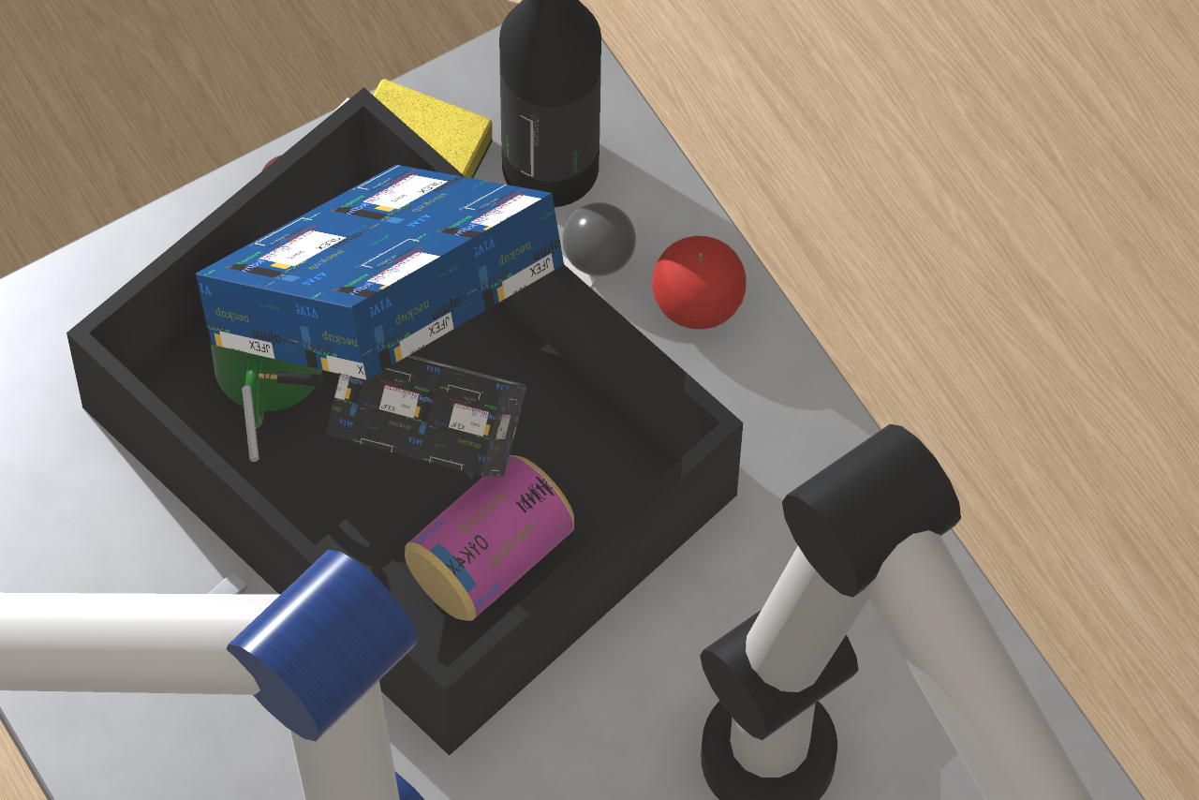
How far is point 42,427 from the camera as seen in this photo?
10.556 ft

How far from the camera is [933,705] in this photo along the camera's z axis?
8.524 feet

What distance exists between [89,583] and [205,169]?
945 mm

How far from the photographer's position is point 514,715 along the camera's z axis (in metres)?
3.11

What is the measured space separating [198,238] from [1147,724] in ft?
3.56

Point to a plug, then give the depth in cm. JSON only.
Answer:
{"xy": [295, 377], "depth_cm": 313.5}

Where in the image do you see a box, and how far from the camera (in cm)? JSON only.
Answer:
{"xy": [380, 271], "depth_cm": 301.7}

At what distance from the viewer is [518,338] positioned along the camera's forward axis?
325.2cm

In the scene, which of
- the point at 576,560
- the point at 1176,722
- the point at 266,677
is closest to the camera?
the point at 266,677

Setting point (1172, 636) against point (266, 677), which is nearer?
point (266, 677)

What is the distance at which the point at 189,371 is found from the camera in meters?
3.24

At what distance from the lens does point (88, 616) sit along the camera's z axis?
104.07 inches

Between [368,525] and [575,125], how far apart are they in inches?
13.37

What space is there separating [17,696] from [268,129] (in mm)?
1058

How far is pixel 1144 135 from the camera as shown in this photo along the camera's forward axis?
13.324 feet

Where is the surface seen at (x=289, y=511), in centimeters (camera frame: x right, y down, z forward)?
(-23.1, 8.4, 318.2)

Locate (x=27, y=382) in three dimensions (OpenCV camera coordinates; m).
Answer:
(-0.435, -0.013, 3.235)

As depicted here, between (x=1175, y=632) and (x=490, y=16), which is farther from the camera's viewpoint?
(x=490, y=16)

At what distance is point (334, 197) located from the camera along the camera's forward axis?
328.1cm
